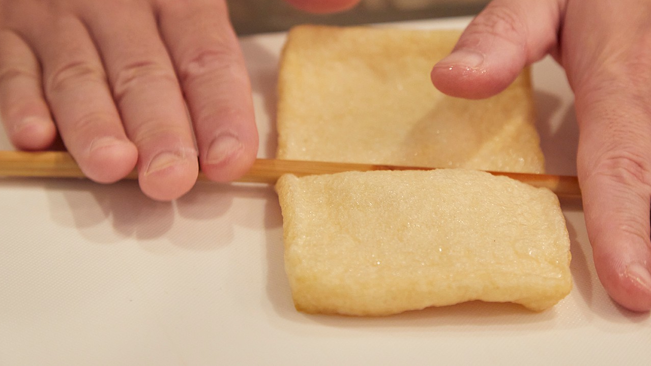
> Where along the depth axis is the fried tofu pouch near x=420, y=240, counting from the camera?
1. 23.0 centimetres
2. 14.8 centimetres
1
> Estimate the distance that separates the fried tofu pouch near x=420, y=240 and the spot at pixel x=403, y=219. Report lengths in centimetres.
0.8 centimetres
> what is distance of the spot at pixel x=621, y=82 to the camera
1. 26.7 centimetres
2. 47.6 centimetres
1
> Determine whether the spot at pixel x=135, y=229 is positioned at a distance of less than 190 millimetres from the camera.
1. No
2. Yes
1
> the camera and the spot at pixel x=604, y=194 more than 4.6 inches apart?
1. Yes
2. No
1
